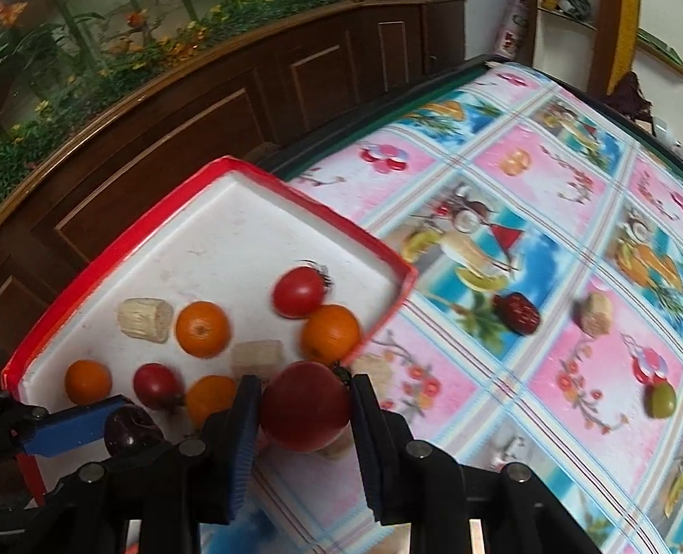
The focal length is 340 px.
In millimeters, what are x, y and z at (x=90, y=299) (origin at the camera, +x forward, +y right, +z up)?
(225, -207, -15)

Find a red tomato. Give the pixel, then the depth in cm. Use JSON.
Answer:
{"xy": [305, 412], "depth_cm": 10.4}

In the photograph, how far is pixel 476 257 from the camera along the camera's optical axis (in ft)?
0.767

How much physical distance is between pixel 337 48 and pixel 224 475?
1255 millimetres

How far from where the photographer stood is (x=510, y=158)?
28.9cm

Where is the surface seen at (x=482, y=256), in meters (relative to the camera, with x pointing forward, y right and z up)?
(0.234, 0.104, 0.016)

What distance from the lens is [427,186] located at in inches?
10.74

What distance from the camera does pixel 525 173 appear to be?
27.9 cm

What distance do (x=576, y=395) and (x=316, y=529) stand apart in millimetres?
175

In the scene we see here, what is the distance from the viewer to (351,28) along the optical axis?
97.0 centimetres

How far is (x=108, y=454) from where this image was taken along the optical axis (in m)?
0.160

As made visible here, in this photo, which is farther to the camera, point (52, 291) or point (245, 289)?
point (52, 291)

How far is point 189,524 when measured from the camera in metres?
0.048

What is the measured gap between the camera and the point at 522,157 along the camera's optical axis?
11.44 inches

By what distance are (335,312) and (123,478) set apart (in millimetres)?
134

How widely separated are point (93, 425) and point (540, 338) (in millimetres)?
261

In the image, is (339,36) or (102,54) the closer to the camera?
(102,54)

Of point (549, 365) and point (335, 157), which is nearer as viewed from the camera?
point (549, 365)

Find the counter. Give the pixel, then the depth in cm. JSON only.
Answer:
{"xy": [554, 279], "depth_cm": 21.6}
